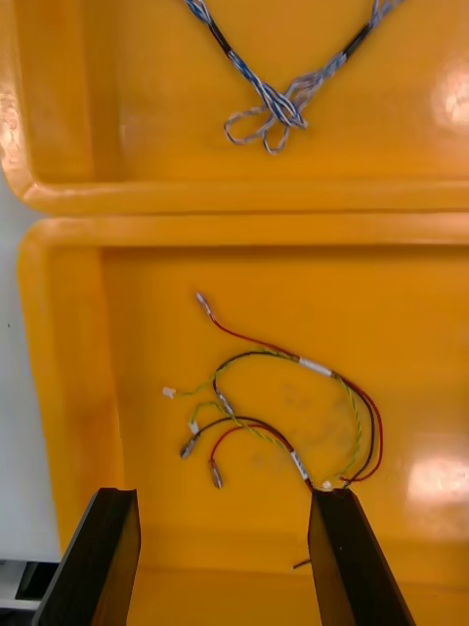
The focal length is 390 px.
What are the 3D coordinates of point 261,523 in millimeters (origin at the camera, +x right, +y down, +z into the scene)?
(27, 165, 299)

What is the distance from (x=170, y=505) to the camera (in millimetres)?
303

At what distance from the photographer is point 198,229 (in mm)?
187

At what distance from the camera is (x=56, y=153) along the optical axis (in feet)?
0.673

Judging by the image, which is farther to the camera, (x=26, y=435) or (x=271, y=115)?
(x=26, y=435)

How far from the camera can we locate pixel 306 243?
184 mm

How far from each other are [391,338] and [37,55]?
0.257m

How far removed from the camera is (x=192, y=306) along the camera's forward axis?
26.1cm

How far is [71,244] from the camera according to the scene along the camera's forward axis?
19.3 cm

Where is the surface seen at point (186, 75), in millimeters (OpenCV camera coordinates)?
(-24, -141, 228)

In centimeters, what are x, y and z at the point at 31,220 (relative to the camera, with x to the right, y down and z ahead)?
(-12.7, -6.0, 25.1)

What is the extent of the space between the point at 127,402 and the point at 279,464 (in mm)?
121

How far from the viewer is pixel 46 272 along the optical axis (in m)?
0.198

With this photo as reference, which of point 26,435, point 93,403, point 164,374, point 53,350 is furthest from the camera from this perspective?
point 26,435

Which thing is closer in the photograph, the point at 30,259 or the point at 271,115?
the point at 30,259

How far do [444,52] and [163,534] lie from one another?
38.2 centimetres

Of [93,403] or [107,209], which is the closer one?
[107,209]

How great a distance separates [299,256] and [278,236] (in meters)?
0.067

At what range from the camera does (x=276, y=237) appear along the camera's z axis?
185mm

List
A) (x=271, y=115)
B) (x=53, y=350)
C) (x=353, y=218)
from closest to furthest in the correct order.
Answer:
(x=353, y=218) → (x=53, y=350) → (x=271, y=115)

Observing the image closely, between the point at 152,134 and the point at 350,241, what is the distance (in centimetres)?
14.0

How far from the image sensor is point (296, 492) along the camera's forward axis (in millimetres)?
290

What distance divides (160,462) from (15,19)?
0.277m
